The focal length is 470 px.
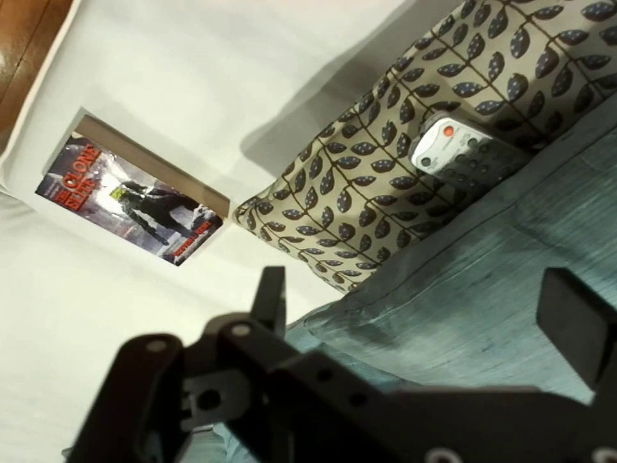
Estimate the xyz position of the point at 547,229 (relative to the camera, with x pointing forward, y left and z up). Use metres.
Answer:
(0.271, -0.139, 0.001)

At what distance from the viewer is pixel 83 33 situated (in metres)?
0.438

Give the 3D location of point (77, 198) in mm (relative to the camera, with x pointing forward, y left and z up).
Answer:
(526, 253, 36)

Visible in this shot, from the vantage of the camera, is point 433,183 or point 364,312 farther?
point 433,183

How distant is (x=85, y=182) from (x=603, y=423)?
529 millimetres

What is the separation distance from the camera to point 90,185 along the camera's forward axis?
51.4 centimetres

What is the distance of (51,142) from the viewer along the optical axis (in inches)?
19.81

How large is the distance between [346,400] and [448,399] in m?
0.023

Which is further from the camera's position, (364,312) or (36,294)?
(36,294)

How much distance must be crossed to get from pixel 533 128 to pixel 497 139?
0.033 metres

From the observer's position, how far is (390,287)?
1.055ft

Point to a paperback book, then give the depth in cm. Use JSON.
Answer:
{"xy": [132, 199], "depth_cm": 52.1}

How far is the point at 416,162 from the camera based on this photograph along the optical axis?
348mm

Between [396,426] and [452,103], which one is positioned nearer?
[396,426]

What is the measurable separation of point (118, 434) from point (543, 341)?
0.283 m

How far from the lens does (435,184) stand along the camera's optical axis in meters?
0.373

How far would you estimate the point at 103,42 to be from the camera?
440 mm

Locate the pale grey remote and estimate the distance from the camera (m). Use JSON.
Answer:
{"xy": [466, 154], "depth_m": 0.346}

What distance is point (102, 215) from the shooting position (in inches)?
21.13
